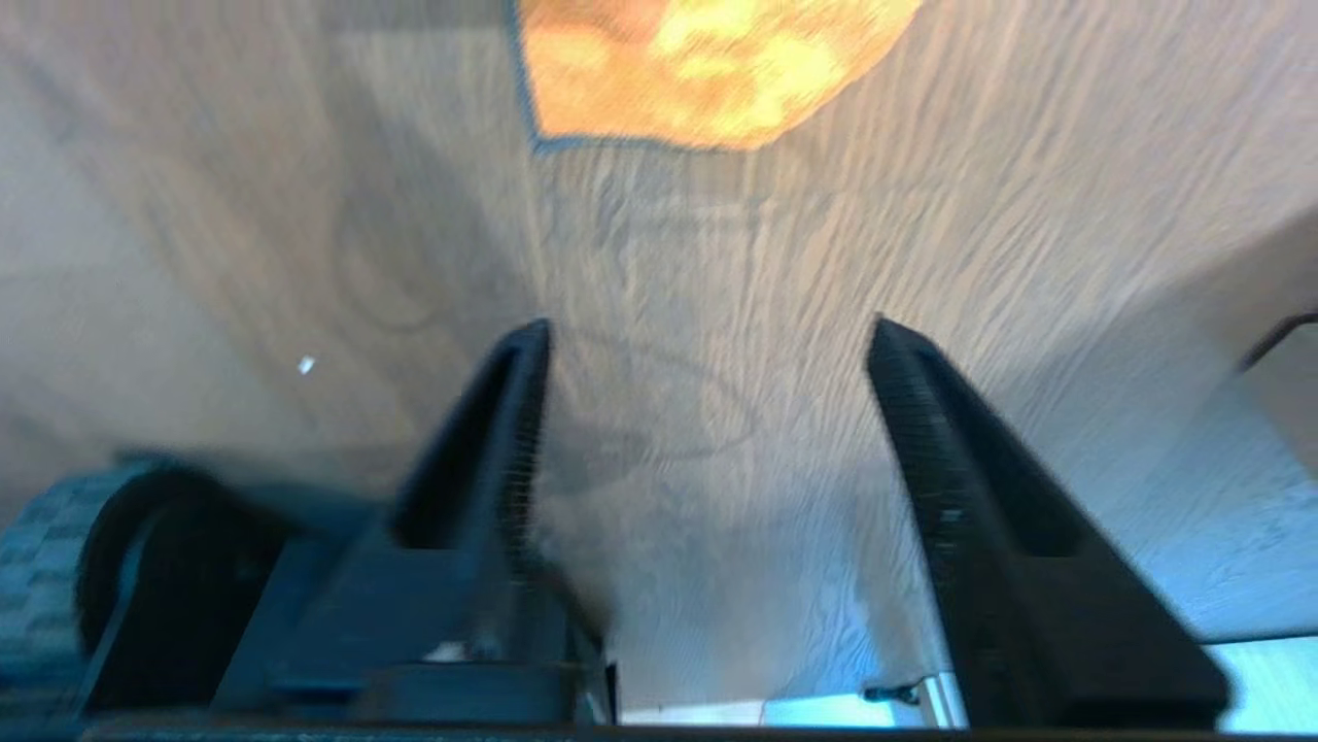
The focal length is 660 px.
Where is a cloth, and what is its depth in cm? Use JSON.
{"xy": [712, 71], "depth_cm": 24.7}
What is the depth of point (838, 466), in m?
0.51
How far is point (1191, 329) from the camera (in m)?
0.41
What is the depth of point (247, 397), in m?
0.39
